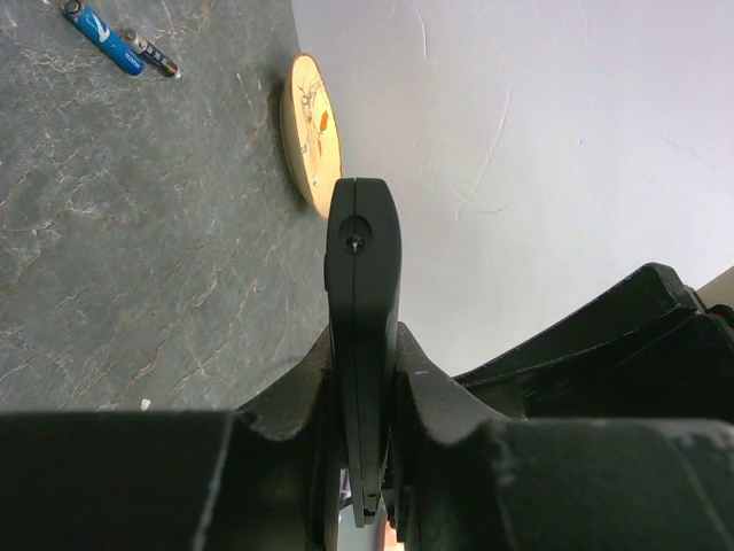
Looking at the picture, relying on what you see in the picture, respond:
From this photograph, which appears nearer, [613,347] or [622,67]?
[613,347]

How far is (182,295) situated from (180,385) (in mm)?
54

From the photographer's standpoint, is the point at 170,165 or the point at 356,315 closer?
the point at 356,315

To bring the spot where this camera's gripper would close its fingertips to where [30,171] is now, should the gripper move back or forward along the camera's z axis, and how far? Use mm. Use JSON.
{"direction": "forward", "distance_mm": 32}

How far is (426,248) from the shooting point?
2.351 ft

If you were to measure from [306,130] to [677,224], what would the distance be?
558mm

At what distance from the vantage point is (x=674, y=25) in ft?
1.883

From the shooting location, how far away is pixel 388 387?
0.098m

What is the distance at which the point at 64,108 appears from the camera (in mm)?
201

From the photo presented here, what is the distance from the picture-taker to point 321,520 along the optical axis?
0.248ft

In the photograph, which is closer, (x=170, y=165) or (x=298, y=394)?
(x=298, y=394)

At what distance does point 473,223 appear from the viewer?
0.695m

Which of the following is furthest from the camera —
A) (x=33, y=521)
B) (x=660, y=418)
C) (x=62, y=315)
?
(x=62, y=315)

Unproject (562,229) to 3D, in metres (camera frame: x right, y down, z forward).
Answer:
(0.288, -0.073, 0.686)

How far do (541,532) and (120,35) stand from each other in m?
0.298

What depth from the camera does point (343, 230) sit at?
8.2 centimetres

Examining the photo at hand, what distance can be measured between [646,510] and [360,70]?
67.1 cm

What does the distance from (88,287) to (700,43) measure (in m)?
0.736

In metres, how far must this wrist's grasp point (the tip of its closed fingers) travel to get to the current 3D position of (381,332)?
0.069

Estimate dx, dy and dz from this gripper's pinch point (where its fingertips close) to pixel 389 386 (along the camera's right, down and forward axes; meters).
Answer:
(0.006, 0.005, -0.050)

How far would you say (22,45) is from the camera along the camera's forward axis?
18.4cm

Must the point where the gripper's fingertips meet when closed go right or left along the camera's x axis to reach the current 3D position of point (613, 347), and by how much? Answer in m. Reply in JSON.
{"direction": "right", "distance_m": 0.091}

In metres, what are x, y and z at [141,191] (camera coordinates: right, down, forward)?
(-0.129, -0.047, 0.248)

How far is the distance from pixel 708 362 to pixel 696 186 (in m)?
0.630

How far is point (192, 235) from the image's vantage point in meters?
0.293

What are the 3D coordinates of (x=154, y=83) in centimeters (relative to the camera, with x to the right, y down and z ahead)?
(-13.3, -11.7, 26.9)

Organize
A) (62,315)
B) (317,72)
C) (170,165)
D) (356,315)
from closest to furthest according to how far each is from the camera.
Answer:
(356,315)
(62,315)
(170,165)
(317,72)
